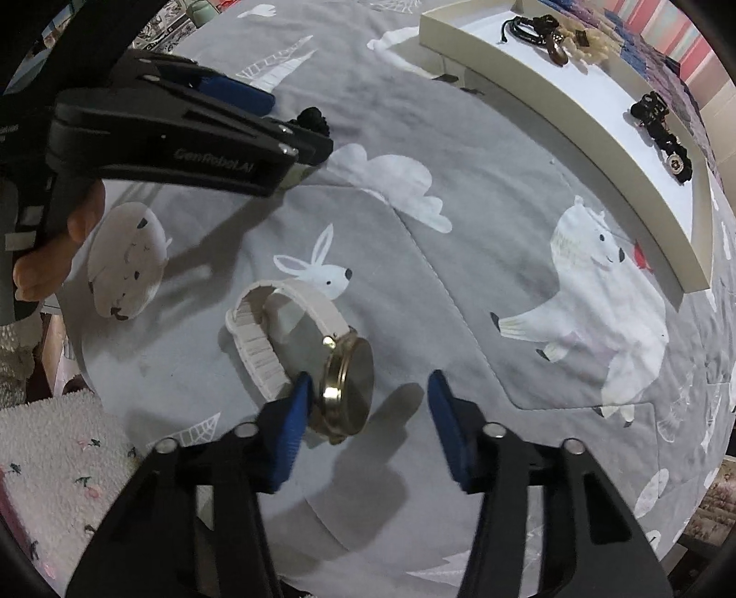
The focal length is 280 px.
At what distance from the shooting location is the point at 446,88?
15.9 cm

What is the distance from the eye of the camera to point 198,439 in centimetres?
13.5

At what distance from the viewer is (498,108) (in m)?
0.155

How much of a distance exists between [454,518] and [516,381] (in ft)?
0.290

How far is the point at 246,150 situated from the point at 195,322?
4.42 inches

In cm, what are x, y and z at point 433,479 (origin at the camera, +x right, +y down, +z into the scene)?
(3.5, 9.5, 12.9)

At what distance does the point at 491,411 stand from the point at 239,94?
238 millimetres

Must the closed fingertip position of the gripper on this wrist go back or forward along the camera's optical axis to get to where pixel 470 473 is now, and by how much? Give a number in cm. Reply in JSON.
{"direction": "back", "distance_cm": 6.4}

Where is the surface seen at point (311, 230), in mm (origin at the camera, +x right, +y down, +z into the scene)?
(-31, -39, 149)

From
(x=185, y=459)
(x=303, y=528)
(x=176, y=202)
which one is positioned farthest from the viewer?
(x=176, y=202)

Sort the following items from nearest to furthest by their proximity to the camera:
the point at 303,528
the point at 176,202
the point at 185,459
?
the point at 185,459, the point at 303,528, the point at 176,202

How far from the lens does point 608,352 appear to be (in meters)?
0.132

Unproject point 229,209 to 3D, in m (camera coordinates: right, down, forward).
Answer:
(-0.086, -0.058, 0.154)

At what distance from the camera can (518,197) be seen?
14.6 centimetres

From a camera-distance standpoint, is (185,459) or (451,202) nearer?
(185,459)

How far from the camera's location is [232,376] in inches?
5.51

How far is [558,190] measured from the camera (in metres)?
0.145

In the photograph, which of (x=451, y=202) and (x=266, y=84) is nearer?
(x=451, y=202)

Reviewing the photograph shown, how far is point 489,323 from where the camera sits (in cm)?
13.8

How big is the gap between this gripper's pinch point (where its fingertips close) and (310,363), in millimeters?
33

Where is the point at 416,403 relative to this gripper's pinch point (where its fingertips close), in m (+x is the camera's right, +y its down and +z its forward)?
(0.023, 0.014, 0.006)

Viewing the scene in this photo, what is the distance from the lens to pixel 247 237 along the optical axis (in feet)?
0.495

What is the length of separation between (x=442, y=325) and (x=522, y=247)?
0.218 ft

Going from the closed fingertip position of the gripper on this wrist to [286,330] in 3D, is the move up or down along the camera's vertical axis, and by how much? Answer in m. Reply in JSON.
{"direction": "up", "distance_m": 0.022}

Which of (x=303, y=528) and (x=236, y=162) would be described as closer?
(x=236, y=162)

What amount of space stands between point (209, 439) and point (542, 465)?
6.56 inches

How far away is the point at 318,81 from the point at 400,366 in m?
0.209
